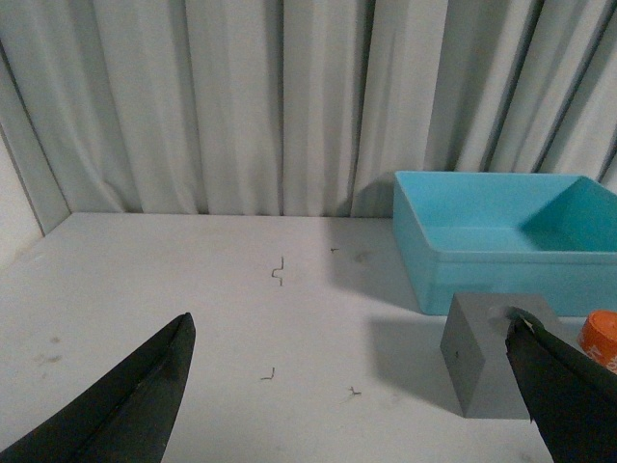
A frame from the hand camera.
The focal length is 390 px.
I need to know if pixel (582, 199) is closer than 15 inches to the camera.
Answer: no
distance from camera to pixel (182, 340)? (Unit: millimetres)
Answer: roughly 91 millimetres
